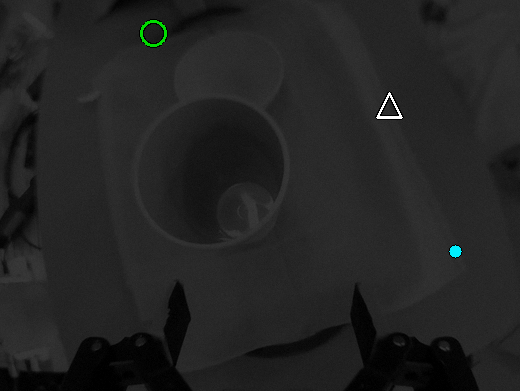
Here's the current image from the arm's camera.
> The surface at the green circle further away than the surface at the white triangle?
Yep
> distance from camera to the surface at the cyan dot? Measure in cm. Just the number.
28.4
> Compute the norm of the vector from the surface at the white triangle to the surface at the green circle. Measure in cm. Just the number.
34.2
